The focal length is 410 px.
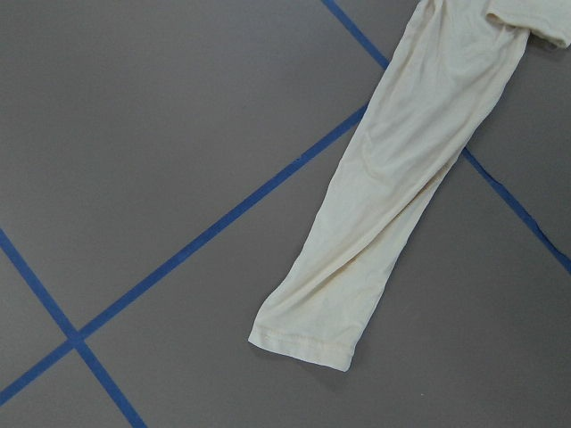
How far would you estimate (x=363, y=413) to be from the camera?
14.80 inches

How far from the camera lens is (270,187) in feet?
1.327

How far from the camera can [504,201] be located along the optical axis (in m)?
0.410

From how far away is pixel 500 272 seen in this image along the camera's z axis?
15.72 inches

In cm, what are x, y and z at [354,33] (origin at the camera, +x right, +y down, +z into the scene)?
(7.2, -19.1, 43.2)

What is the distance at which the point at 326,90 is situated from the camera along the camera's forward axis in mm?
421

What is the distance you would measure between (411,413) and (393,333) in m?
0.072

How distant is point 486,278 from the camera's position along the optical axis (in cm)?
39.8

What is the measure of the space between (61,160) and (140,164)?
76 millimetres

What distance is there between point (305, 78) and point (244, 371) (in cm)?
29.1

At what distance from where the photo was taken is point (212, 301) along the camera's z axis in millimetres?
386

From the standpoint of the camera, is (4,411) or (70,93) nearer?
(4,411)

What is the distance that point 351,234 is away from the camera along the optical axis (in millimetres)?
391

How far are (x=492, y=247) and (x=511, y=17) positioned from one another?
24.6cm

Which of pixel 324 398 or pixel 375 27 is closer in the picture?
pixel 324 398

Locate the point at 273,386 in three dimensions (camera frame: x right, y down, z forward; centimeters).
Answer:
(-1.1, 15.5, 37.7)

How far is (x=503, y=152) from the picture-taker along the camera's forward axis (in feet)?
1.369

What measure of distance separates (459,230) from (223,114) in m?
0.258

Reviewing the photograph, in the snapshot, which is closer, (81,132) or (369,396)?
(369,396)

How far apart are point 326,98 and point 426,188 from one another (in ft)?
0.441

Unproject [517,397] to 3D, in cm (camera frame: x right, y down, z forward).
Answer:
(21.4, 16.7, 38.2)
